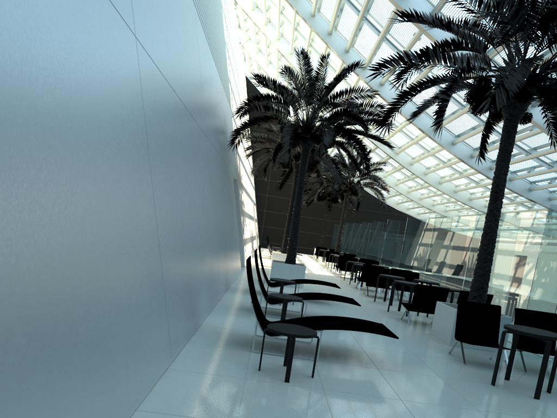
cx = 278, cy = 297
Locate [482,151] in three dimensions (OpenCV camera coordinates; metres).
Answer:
(4.39, -3.14, 10.22)

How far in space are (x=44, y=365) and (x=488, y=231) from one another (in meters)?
8.07

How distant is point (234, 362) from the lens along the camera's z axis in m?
5.44

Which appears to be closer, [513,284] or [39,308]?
[39,308]

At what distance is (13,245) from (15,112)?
2.17ft

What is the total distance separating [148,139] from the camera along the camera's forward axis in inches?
189

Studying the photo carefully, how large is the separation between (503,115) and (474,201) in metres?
18.9

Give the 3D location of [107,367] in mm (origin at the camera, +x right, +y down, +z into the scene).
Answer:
(-1157, 472, 3206)

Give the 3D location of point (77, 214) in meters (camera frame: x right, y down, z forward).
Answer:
(-1.23, -0.51, 2.91)

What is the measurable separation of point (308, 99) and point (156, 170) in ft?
30.7

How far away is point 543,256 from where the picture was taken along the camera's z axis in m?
8.11

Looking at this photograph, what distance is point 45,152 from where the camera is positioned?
8.40ft

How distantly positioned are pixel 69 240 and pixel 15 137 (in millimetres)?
664

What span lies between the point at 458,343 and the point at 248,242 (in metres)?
14.8

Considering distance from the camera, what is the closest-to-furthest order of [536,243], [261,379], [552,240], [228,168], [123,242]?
1. [123,242]
2. [261,379]
3. [552,240]
4. [536,243]
5. [228,168]

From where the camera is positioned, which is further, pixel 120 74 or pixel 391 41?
pixel 391 41

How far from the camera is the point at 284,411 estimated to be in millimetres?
4161

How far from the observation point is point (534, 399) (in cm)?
571

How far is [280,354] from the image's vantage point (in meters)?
5.99

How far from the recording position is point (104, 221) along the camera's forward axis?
337 cm

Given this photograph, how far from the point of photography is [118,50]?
402cm

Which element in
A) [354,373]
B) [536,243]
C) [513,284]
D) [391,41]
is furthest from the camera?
[391,41]

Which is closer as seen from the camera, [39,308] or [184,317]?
[39,308]
